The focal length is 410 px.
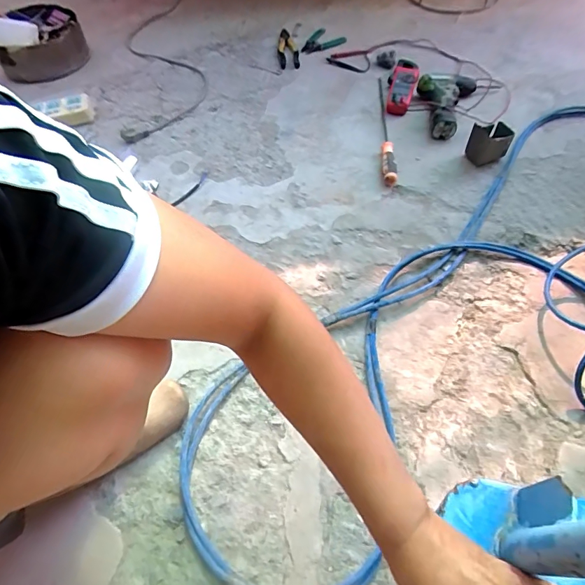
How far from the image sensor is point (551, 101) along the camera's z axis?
3.277 feet

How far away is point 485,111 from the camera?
0.96m

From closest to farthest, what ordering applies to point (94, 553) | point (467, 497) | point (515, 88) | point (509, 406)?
point (467, 497), point (94, 553), point (509, 406), point (515, 88)

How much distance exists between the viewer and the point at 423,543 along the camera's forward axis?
1.025 feet

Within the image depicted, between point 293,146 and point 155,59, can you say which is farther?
point 155,59

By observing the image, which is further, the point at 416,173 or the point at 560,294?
the point at 416,173

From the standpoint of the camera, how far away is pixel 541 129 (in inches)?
35.58

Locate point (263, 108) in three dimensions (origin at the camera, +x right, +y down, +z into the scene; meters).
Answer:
(-0.070, -0.444, 0.989)

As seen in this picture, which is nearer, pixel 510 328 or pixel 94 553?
pixel 94 553

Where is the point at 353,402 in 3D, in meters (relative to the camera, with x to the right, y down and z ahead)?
(0.046, 0.084, 0.314)

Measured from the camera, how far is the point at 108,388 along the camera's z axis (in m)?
0.23

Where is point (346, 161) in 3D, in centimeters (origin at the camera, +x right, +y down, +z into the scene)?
(11.7, -28.1, 88.1)

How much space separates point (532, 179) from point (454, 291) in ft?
1.11

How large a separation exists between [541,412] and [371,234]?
0.40 m

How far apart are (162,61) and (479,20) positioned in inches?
35.84

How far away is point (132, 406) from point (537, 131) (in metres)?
1.01

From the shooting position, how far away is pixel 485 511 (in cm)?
37.2

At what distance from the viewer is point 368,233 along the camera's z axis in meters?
0.77

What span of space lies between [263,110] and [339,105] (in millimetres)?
181

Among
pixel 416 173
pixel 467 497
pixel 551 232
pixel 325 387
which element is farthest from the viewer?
pixel 416 173

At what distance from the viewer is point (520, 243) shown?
753mm

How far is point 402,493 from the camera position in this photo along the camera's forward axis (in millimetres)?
319

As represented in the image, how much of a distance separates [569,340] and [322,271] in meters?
0.41
